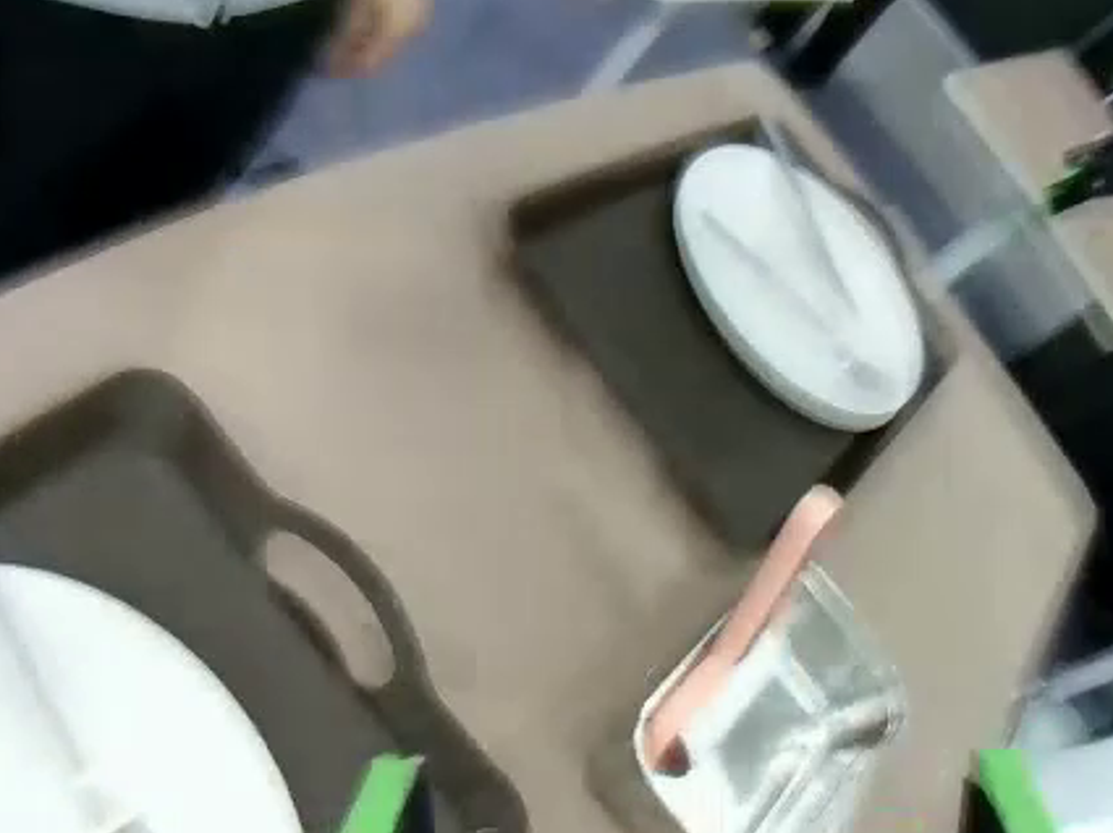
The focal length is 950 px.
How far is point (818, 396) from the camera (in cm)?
69.7
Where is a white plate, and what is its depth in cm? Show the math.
Pixel: (839, 354)
Opposite edges: (686, 171), (910, 395)
Size in pixels = √((910 - 686)² + (395 - 171)²) = 317 px
True size ≈ 26.4 cm
Distance = focal length × true size / size in pixels = 950 × 26.4 / 317 = 79.1 cm
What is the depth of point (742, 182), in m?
0.77
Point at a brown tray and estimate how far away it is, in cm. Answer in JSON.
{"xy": [124, 496], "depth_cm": 37.0}
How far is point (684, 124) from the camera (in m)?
0.78
